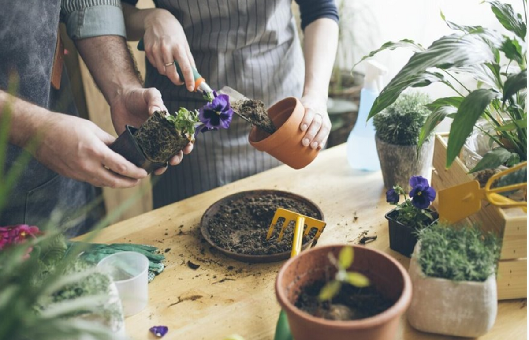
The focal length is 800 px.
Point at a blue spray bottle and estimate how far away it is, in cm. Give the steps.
Location: (363, 129)
Opposite edges: (359, 169), (374, 61)
Span in the image = √((374 - 359)² + (169 - 61)²) = 109 px
Physical span ≈ 24.0 cm
Depth = focal length × physical span / span in the image = 800 × 24.0 / 109 = 176.1 cm
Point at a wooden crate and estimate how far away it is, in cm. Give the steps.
Location: (489, 222)
Opposite edges: (436, 135), (525, 295)
Span in the image = √((525 - 436)² + (295 - 135)²) = 183 px
Physical span ≈ 29.5 cm
Depth = focal length × physical span / span in the image = 800 × 29.5 / 183 = 129.0 cm
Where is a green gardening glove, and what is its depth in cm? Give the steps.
Location: (113, 248)
Opposite edges: (68, 246), (164, 260)
Span in the image = √((164 - 68)² + (260 - 246)²) = 97 px
Physical span ≈ 17.6 cm
Depth = focal length × physical span / span in the image = 800 × 17.6 / 97 = 145.2 cm
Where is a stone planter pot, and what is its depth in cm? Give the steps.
Location: (450, 304)
Opposite edges: (413, 293), (495, 316)
Span in the image = √((495 - 413)² + (316 - 293)²) = 85 px
Physical span ≈ 12.9 cm
Depth = focal length × physical span / span in the image = 800 × 12.9 / 85 = 121.4 cm
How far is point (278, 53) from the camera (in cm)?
192.9
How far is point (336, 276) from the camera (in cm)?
120.5
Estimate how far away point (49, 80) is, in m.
1.70
